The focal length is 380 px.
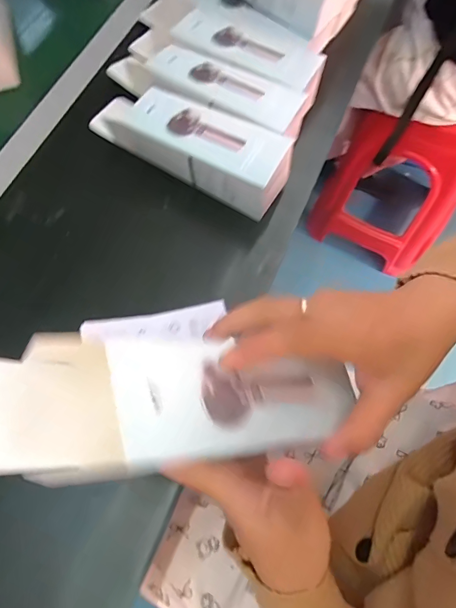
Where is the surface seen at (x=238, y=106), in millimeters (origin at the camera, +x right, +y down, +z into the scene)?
(9, -194, 397)

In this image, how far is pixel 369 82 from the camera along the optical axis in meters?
0.844

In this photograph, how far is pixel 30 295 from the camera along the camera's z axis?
0.392 m

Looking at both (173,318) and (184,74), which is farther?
(184,74)

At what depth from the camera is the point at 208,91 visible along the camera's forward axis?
0.402 metres

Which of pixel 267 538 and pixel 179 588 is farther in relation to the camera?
pixel 179 588

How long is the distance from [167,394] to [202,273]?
0.869 feet

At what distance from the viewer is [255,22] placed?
1.480 feet

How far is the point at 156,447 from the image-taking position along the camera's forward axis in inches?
5.99

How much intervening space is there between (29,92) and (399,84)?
0.681m

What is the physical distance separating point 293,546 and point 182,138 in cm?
35.1

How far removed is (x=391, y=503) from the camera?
0.358 metres

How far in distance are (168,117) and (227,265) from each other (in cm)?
15.7

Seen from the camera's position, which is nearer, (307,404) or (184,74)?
(307,404)

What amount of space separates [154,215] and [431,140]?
745 mm

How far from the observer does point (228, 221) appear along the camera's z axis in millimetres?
422

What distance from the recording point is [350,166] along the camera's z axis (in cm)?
118.4

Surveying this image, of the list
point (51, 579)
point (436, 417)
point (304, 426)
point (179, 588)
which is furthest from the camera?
point (436, 417)

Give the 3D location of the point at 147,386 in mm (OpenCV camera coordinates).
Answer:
(-36, 38, 167)

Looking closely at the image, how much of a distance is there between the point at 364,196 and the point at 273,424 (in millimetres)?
1195

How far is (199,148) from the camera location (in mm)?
375

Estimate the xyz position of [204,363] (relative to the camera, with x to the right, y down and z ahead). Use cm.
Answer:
(-1.2, 3.1, 19.1)

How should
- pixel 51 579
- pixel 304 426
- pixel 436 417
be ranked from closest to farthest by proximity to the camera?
1. pixel 304 426
2. pixel 51 579
3. pixel 436 417
